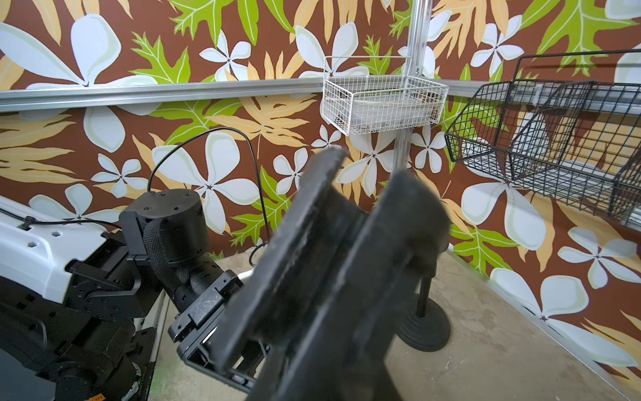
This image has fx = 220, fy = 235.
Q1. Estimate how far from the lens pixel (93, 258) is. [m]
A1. 0.232

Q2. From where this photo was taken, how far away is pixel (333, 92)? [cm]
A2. 52.3

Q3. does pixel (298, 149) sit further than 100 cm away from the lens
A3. No

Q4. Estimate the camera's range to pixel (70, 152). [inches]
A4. 17.8

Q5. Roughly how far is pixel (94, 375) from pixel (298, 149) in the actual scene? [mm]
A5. 541

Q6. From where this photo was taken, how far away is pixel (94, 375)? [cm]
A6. 29.4

